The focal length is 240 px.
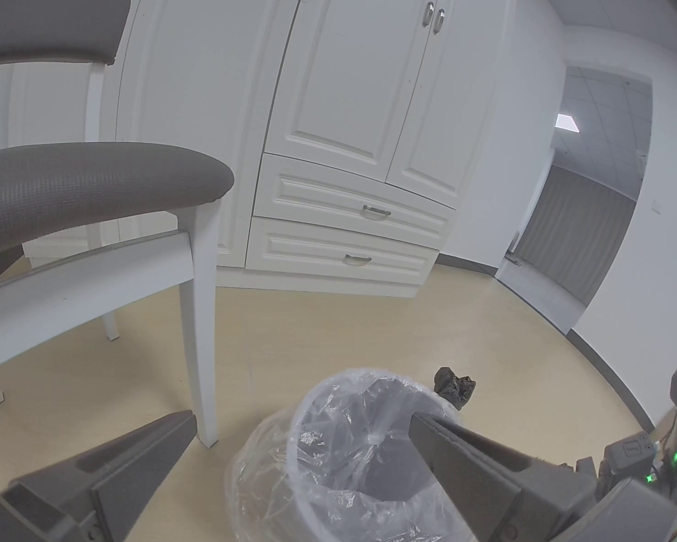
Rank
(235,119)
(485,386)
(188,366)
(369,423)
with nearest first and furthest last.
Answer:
1. (188,366)
2. (369,423)
3. (235,119)
4. (485,386)

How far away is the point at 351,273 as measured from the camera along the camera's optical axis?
91.4 centimetres

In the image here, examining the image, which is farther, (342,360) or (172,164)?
(342,360)

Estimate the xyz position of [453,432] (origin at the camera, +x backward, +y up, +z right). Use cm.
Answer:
(-6.9, -5.5, 4.3)

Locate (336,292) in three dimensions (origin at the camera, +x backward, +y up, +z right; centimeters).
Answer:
(-94.5, -8.6, -0.8)

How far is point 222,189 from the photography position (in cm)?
14.0

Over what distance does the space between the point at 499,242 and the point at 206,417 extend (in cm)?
256.5

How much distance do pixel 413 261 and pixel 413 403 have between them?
2.539 feet

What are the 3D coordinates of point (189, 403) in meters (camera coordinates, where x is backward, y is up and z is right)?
(-0.362, -0.259, -0.289)

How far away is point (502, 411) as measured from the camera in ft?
2.03

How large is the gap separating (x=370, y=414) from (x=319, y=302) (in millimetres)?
590

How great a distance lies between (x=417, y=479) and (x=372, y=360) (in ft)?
1.41

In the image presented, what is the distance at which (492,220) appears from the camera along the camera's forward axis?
1904 mm

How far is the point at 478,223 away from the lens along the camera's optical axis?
6.079 feet

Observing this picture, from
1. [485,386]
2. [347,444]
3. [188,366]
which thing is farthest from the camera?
[485,386]

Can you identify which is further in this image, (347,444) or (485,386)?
(485,386)

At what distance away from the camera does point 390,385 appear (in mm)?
291

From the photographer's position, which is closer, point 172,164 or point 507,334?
point 172,164

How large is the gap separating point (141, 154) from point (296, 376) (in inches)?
21.13

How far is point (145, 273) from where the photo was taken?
4.99 inches

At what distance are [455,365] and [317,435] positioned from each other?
72.4cm

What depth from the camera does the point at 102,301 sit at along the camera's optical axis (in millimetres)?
99

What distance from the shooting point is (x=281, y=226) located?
2.354 feet
